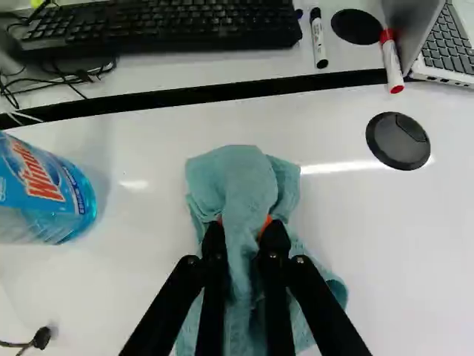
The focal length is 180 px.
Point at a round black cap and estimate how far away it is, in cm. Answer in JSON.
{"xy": [397, 140], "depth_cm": 24.0}
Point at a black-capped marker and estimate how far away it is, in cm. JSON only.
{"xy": [318, 41], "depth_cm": 26.5}
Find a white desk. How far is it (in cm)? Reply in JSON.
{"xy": [415, 252], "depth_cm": 20.3}
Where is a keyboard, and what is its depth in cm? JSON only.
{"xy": [159, 26], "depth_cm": 25.7}
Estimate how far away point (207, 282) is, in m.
0.11
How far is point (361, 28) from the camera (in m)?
0.29
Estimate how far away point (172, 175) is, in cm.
23.2
